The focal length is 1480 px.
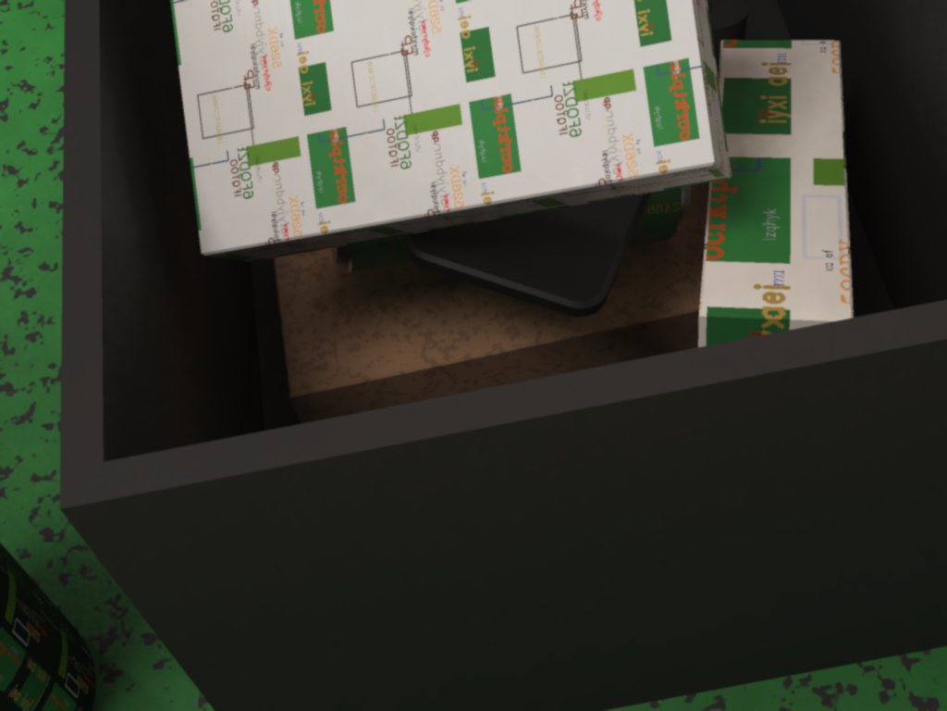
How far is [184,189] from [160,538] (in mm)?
203

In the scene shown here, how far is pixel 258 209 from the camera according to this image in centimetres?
48.9

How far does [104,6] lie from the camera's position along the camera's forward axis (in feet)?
1.609

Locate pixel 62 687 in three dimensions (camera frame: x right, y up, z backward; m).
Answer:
(-0.153, -0.124, -0.553)

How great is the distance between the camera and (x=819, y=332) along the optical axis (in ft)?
1.254

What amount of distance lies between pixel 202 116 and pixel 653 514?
20.1 cm

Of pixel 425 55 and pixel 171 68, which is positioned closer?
pixel 425 55

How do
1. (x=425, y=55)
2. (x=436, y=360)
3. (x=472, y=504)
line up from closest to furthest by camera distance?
(x=472, y=504) → (x=425, y=55) → (x=436, y=360)

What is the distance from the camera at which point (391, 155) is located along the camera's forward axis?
1.558 ft

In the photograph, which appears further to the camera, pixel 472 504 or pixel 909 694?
pixel 909 694

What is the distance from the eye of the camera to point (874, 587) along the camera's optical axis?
50.2cm

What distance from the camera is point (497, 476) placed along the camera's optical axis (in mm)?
401

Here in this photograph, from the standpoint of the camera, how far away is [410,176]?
473 mm

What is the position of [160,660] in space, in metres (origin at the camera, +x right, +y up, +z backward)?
(-0.125, -0.122, -0.595)

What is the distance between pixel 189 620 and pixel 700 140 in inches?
8.28

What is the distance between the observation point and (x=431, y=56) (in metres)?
0.471

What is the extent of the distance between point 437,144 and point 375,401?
0.476ft
